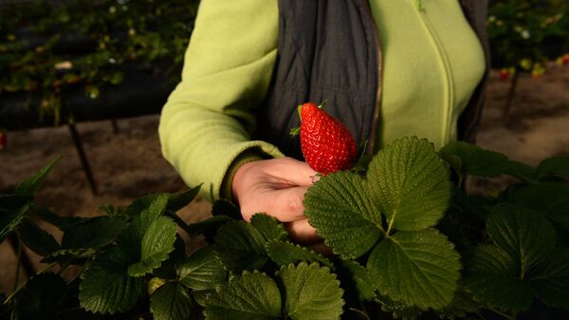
**Question:** Compared with the green leaf at <416, 269>, is the strawberry at <325, 141> closer to the camera? Return JSON.
**Answer:** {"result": false}

**Question:** distance camera point <404, 151>
Answer in centimetres. A rough figure will do. Return JSON.
**Answer:** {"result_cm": 40}

**Question:** Let me know whether point <431, 249> is farther from the camera than 20 cm. Return JSON.
**Answer:** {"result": true}

**Question:** Estimate the real-world distance between the strawberry at <325, 141> and the green leaf at <416, 269>. Answer in centimetres. A rough figure will do. Return JSON.
**Answer:** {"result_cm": 12}

**Question:** Can you measure point <546, 262> to point <404, 151> (centimetres)? A rough figure will do. Return JSON.
**Answer:** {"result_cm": 13}

